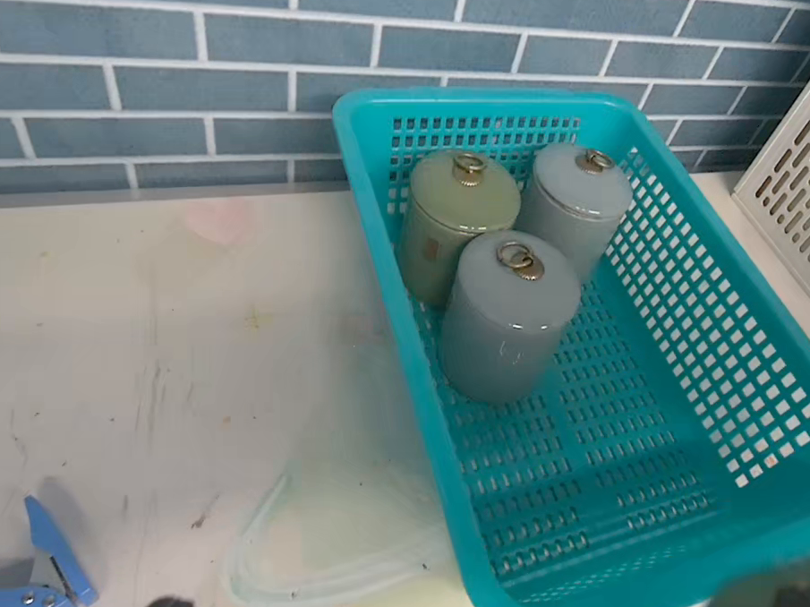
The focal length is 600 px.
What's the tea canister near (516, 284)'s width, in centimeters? My estimate is 7.4 cm.
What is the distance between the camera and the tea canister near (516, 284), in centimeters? I'd say 37.4 cm.
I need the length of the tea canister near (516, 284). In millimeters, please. Around 113 mm long.
